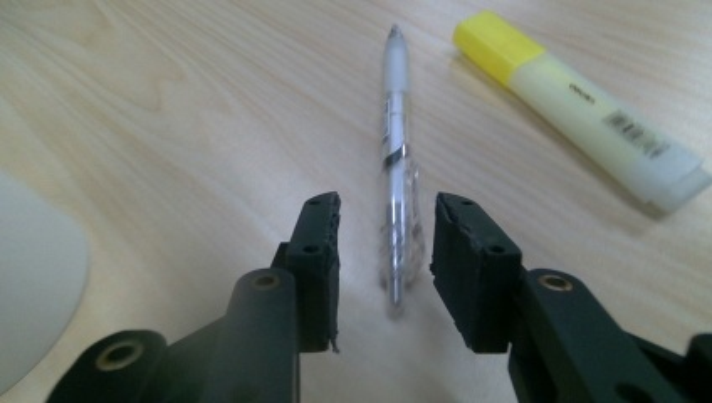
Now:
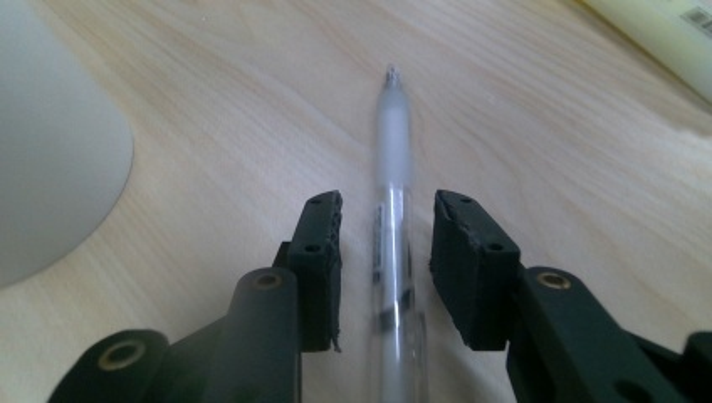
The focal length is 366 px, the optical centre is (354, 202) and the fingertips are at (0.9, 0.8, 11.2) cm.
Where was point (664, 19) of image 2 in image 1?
[588, 124]
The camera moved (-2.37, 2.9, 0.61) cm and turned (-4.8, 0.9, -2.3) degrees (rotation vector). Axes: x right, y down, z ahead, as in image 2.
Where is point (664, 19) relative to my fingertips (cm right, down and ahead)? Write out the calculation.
In image 1: (588, 124)
Lens distortion: small
Without the rotation = (588, 124) rotated by (4.8, -0.9, 2.3) degrees = (588, 102)
Disparity in y = 102 − 19 = 83 px
Pixels from centre = 102 − 202 = -100 px
Depth = (focal length × move down − pixels from centre × move ahead) ÷ disparity = (366 × 2.9 − (-100) × 0.61) ÷ 83 = (1061.4 − (-61)) ÷ 83 = 1122.4 ÷ 83 = 13.5 cm
Right of the camera = (x − centre x) × depth ÷ focal length = (664 − 354) × 13.5 ÷ 366 = 11.4 cm
Down from the camera = (y − centre y) × depth ÷ focal length = (19 − 202) × 13.5 ÷ 366 = -6.8 cm
Offset = (right, down, depth) − fingertips = (11.4, -6.8, 13.5) − (0.9, 0.8, 11.2) = (10.5, -7.6, 2.3) cm
If I closed now, would that point be between the fingertips? no
